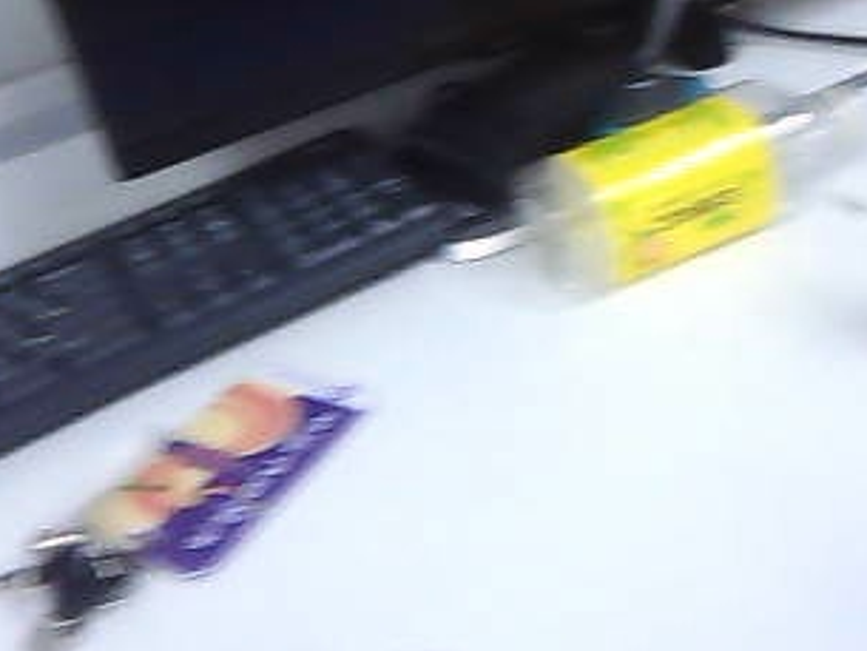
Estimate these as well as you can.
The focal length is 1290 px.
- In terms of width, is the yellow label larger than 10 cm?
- nope
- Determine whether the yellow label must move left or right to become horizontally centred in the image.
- left
